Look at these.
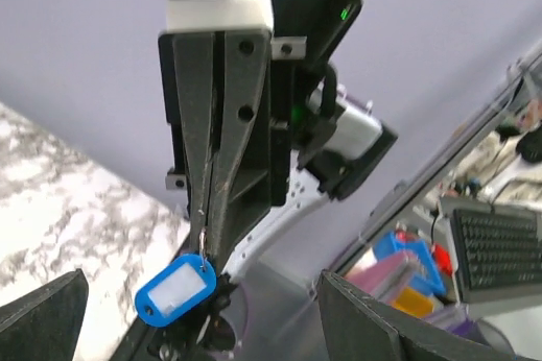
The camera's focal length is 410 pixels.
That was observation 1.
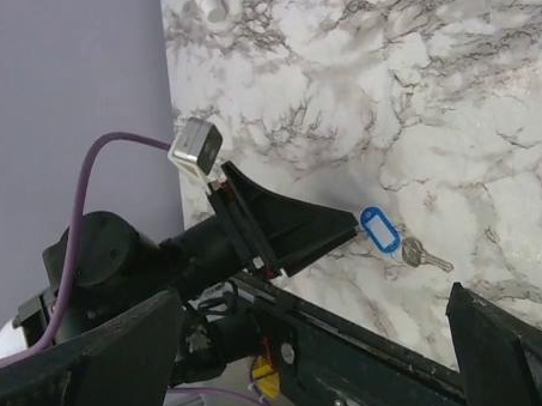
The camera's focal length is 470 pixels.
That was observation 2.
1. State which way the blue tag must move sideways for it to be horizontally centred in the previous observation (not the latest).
Right
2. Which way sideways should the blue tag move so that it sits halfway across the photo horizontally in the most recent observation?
Left
